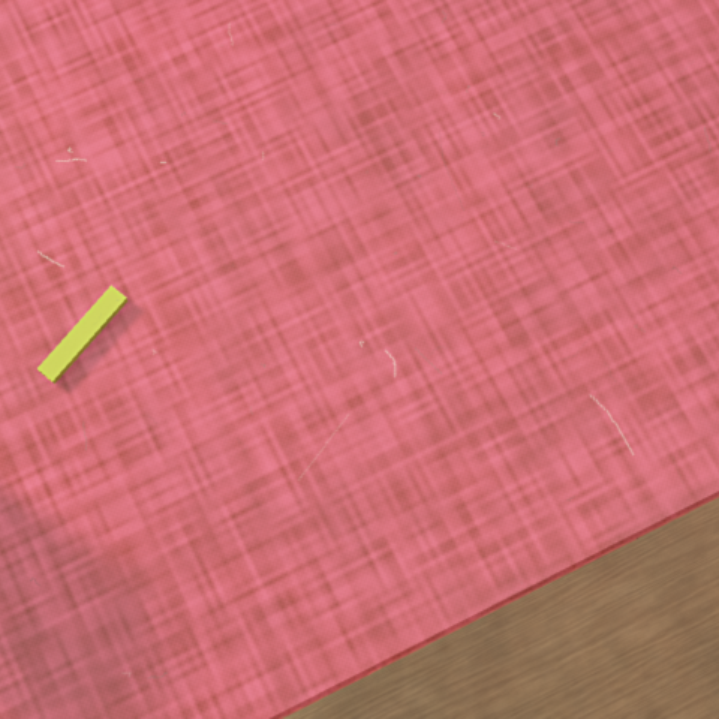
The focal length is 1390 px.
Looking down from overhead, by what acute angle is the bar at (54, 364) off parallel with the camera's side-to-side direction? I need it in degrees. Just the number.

51

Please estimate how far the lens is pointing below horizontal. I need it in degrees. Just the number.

75

